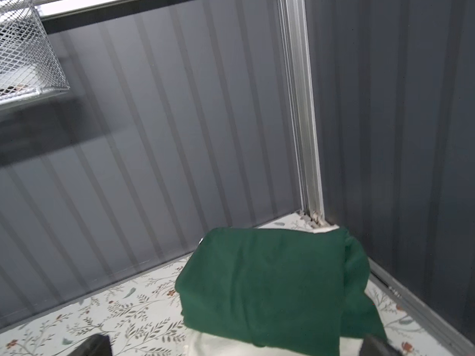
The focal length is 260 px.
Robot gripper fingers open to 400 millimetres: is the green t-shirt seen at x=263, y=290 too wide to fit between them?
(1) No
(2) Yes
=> 1
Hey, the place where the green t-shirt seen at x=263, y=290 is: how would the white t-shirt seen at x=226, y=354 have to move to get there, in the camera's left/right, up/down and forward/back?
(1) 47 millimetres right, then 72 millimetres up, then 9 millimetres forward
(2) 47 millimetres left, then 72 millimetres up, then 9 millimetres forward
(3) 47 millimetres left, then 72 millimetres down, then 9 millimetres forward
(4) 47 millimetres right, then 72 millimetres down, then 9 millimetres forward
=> 1
